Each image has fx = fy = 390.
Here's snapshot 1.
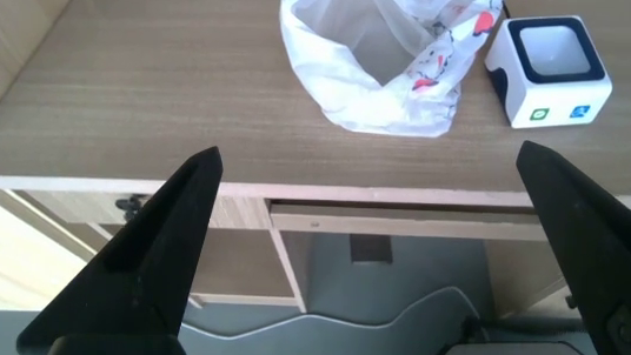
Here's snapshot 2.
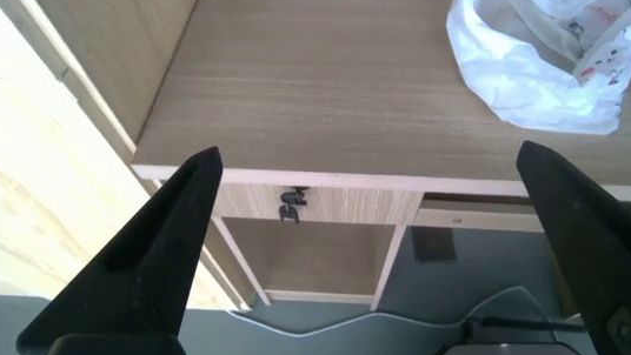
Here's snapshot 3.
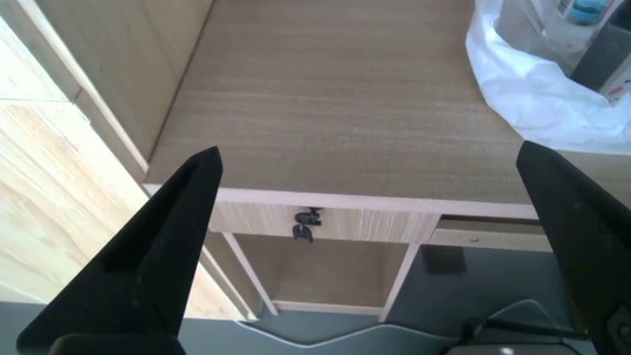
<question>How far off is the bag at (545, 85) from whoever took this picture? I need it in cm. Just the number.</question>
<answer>37.2</answer>
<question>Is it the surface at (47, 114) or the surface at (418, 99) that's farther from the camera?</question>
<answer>surface at (418, 99)</answer>
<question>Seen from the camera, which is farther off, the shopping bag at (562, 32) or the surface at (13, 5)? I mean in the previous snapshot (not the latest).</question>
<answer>shopping bag at (562, 32)</answer>
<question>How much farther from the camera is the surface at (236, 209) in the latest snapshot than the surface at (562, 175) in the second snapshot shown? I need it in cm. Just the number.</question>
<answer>35.3</answer>
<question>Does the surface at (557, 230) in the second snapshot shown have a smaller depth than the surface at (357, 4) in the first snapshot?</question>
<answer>yes</answer>
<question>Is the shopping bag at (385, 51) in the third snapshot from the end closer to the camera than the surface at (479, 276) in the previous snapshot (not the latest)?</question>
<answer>yes</answer>
